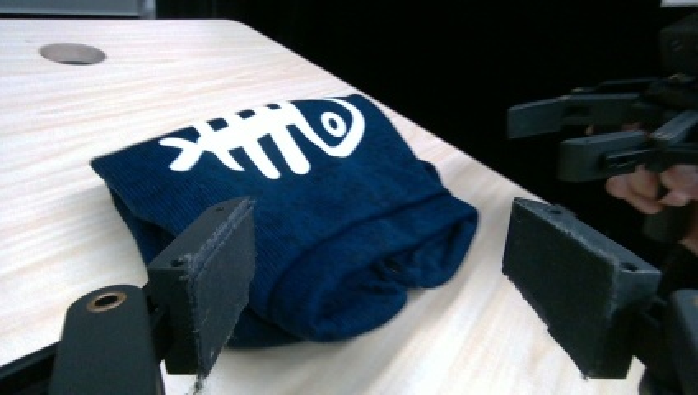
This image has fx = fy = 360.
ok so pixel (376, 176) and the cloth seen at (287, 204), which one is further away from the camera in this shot Pixel (376, 176)
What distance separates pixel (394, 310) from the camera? 17.4 centimetres
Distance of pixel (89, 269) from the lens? 17.8 centimetres
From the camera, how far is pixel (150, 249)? 17.9 centimetres
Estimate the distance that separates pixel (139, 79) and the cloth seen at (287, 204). 24.1 centimetres
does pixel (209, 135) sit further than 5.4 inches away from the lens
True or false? True
